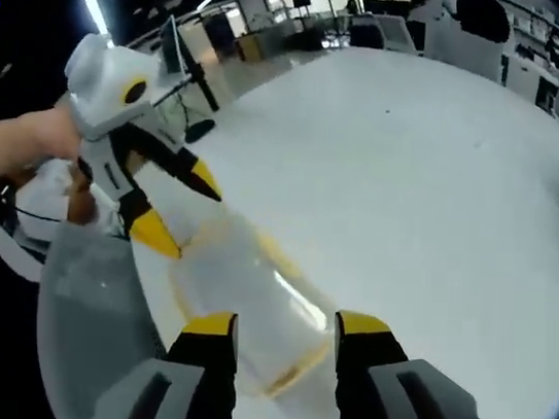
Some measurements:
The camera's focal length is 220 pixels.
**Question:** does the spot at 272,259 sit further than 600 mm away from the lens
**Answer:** no

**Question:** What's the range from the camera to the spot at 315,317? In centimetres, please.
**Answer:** 21.6 cm

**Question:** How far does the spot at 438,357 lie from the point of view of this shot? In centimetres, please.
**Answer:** 14.1 cm

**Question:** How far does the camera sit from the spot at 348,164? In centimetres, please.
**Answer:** 34.1 cm

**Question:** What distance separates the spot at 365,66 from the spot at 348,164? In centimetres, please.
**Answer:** 56.4 cm

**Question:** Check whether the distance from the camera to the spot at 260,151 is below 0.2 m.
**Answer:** no

